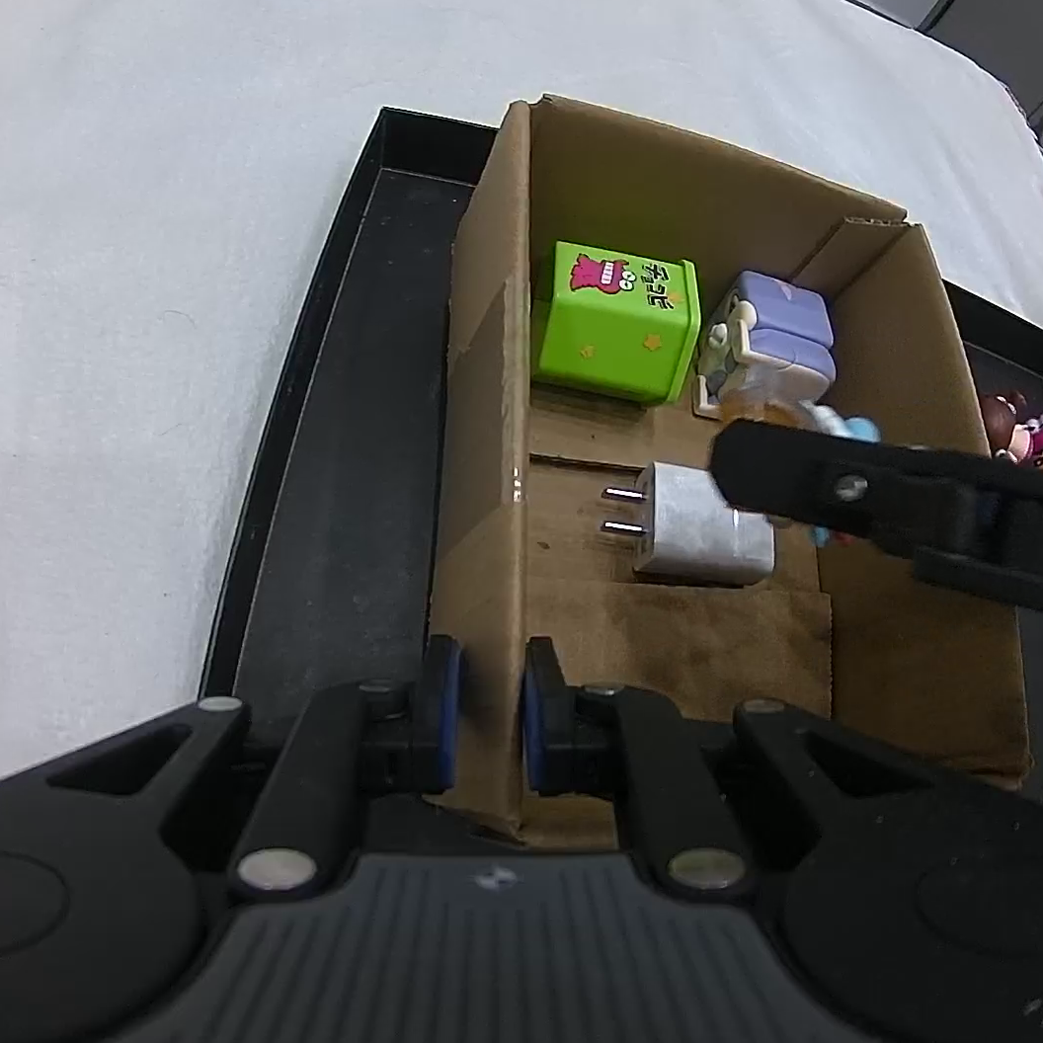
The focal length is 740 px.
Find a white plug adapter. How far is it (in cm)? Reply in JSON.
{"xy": [699, 526], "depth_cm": 24.5}
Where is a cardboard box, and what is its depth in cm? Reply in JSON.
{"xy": [491, 451], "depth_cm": 16.0}
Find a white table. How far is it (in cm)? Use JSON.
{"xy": [57, 213], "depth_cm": 26.6}
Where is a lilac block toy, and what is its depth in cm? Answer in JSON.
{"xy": [779, 334], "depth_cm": 25.2}
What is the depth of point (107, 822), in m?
0.061
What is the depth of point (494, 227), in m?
0.190
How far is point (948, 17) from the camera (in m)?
1.114
